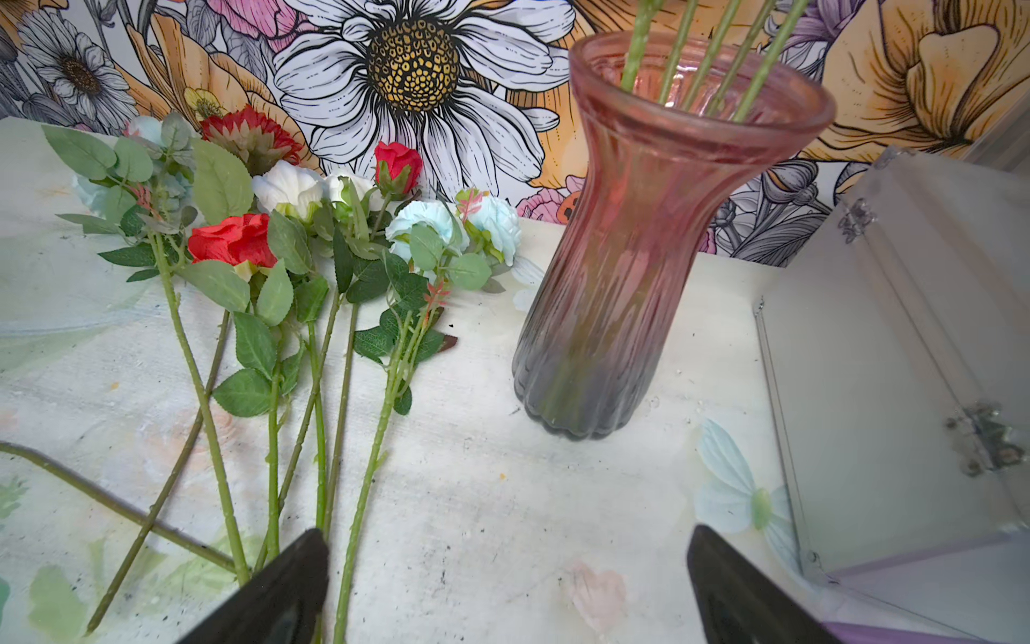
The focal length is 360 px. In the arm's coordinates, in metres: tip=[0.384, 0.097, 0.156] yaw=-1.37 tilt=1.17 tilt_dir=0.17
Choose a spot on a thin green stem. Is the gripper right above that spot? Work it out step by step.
Thin green stem: pixel (155, 238)
Where the gripper would land: (487, 609)
Offset right in the image ≈ -0.322 m
Offset up in the image ≈ 0.258 m
Image right, in the arm's axes = (cos(yaw), sin(yaw)) = (cos(-1.37), sin(-1.37)) = (0.199, -0.980)
Image up, in the arm's axes = (-sin(yaw), cos(yaw)) = (0.980, 0.199)
Move = offset right · image right + offset up · image up = -0.322 · (0.199, -0.980) + 0.258 · (0.980, 0.199) = (0.189, 0.367) m
Goal = tip + move = (0.384, 0.097) + (0.189, 0.367) = (0.573, 0.464) m
Distance to move = √(0.189² + 0.367²) = 0.413 m
Lined up (within 0.02 m)? 0.413 ≥ 0.02, so no
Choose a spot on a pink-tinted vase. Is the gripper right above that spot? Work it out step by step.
Pink-tinted vase: pixel (670, 162)
Where the gripper would land: (487, 609)
Offset right in the image ≈ 0.052 m
Offset up in the image ≈ 0.101 m
Image right, in the arm's axes = (cos(yaw), sin(yaw)) = (cos(-1.37), sin(-1.37)) = (0.199, -0.980)
Image up, in the arm's axes = (-sin(yaw), cos(yaw)) = (0.980, 0.199)
Move = offset right · image right + offset up · image up = 0.052 · (0.199, -0.980) + 0.101 · (0.980, 0.199) = (0.109, -0.031) m
Goal = tip + move = (0.384, 0.097) + (0.109, -0.031) = (0.493, 0.066) m
Distance to move = √(0.109² + (-0.031)²) = 0.113 m
Lined up (within 0.02 m)? 0.113 ≥ 0.02, so no
